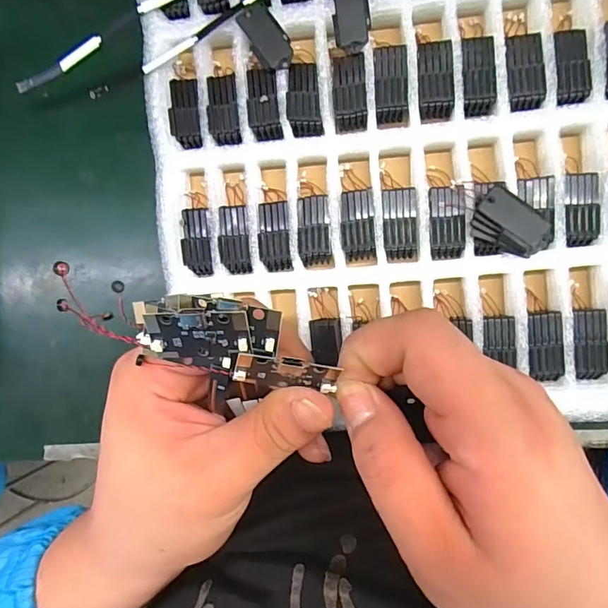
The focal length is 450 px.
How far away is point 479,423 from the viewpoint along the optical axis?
13.2 centimetres

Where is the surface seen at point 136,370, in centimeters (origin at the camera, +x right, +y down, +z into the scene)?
(-6.4, 2.5, 16.9)

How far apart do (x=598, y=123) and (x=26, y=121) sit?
15.58 inches

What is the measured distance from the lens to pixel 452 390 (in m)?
0.13

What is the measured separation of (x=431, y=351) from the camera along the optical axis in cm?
13.7

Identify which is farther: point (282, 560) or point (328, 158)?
point (328, 158)

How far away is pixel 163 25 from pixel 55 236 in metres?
0.17

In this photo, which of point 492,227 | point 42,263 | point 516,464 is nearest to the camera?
point 516,464

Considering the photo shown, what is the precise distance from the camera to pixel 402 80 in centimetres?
26.2

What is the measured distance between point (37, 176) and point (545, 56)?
359 millimetres

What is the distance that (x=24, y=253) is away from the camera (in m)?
0.35

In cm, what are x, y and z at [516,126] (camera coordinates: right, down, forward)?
(12.0, -10.1, 25.8)

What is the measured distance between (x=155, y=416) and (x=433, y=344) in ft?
0.35

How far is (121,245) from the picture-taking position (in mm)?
346

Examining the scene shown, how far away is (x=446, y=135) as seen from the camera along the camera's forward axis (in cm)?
26.3

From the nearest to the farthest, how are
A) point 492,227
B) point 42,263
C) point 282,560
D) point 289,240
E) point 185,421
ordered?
point 185,421 → point 282,560 → point 492,227 → point 289,240 → point 42,263

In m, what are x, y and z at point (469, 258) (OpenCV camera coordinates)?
(0.096, -0.026, 0.262)

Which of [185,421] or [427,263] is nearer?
[185,421]

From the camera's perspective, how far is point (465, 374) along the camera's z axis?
0.440ft

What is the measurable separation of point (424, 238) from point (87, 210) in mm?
253

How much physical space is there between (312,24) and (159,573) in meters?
0.30

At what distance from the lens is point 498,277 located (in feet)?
0.91

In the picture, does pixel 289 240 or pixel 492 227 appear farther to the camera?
pixel 289 240
